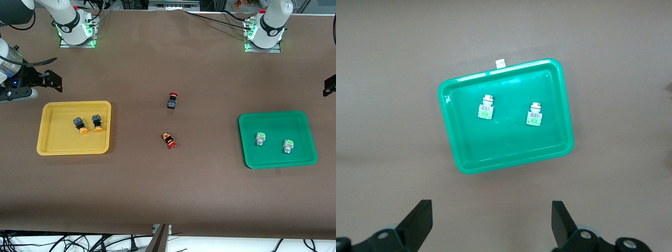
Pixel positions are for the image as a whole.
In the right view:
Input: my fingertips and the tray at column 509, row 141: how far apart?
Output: 0.419 m, roughly.
